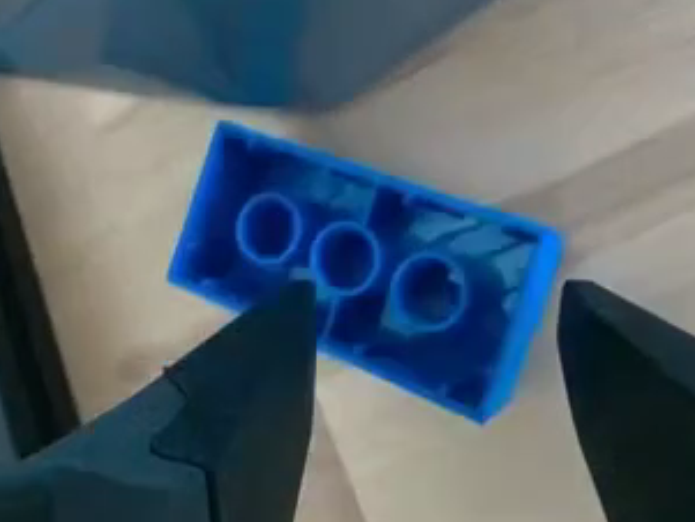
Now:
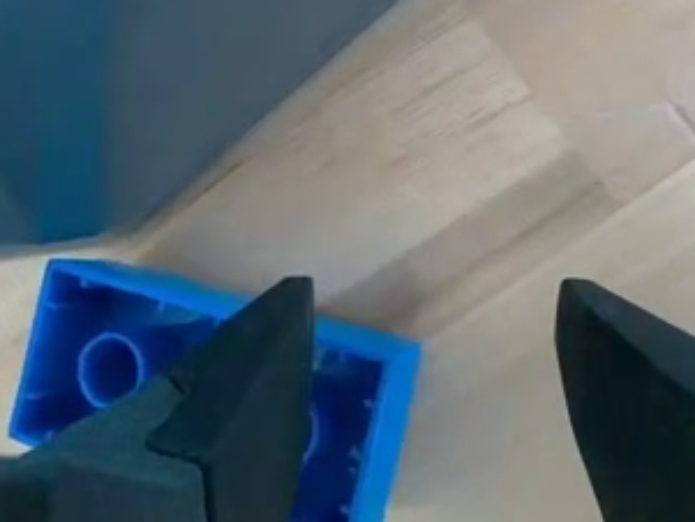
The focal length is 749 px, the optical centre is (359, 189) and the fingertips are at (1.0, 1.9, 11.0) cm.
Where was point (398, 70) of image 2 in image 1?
out of view
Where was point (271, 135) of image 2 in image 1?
[483, 28]
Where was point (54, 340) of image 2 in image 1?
[215, 195]
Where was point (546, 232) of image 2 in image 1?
out of view
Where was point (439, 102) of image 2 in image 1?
[664, 12]
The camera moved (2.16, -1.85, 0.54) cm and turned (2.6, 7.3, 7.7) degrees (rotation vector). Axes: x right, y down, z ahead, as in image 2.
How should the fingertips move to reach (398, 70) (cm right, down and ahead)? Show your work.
Same point in image 1: out of view, so can't triangulate
Estimated depth ≈ 16.1 cm
Right of the camera = (x - centre x) * depth / focal length = (398 - 359) * 16.1 / 749 = 0.8 cm
Down from the camera = (y - centre y) * depth / focal length = (70 - 189) * 16.1 / 749 = -2.6 cm
From the fingertips = (right, down, depth) - fingertips = (0.8, -2.6, 16.1) - (1.0, 1.9, 11.0) = (-0.2, -4.5, 5.1) cm
If I closed now, would that point be between the fingertips? no
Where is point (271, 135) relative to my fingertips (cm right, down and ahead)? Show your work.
Same point in image 1: (483, 28)
Lens distortion: small
Without the rotation = (483, 28) rotated by (-2.6, -7.3, -7.7) degrees = (366, 56)
Disparity in x = 366 - 271 = 95 px
Pixels from centre = 366 - 359 = 7 px
Depth = (focal length * move right - pixels from centre * move ahead) / disparity = (749 * 2.16 - 7 * 0.54) / 95 = (1617.84 - 3.78) / 95 = 1614.06 / 95 = 17.0 cm
Right of the camera = (x - centre x) * depth / focal length = (271 - 359) * 17.0 / 749 = -2.0 cm
Down from the camera = (y - centre y) * depth / focal length = (135 - 189) * 17.0 / 749 = -1.2 cm
From the fingertips = (right, down, depth) - fingertips = (-2.0, -1.2, 17.0) - (1.0, 1.9, 11.0) = (-3.0, -3.1, 6.0) cm
If I closed now, would that point be between the fingertips? no
